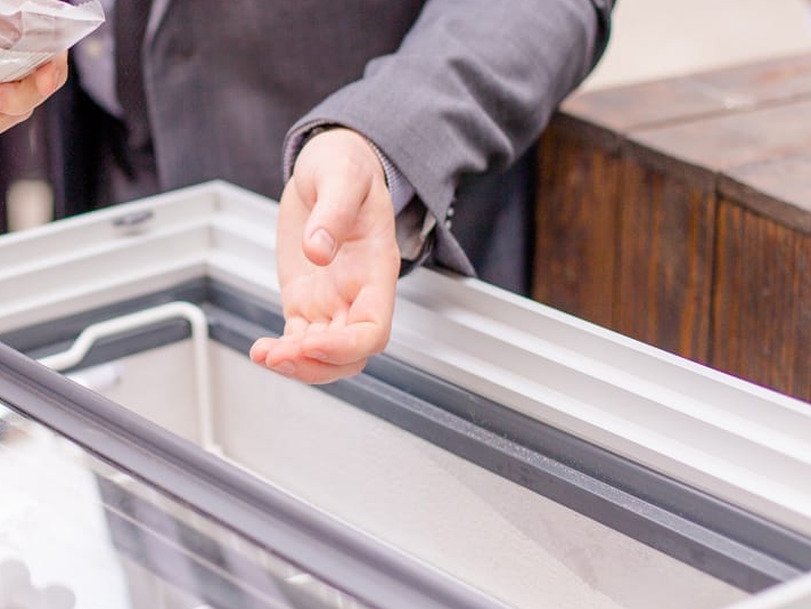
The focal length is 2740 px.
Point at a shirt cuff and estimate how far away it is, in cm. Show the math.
Position in the image: (399, 193)
Endpoints: (300, 130), (429, 234)
Span in the image = sqrt((429 - 300)^2 + (234 - 130)^2) = 166 px
True span ≈ 10.1 cm
Distance from the camera = focal length * true span / span in the image = 2740 * 10.1 / 166 = 166.7 cm
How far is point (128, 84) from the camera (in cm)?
203.4
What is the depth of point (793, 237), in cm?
175.7
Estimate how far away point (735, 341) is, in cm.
183.9
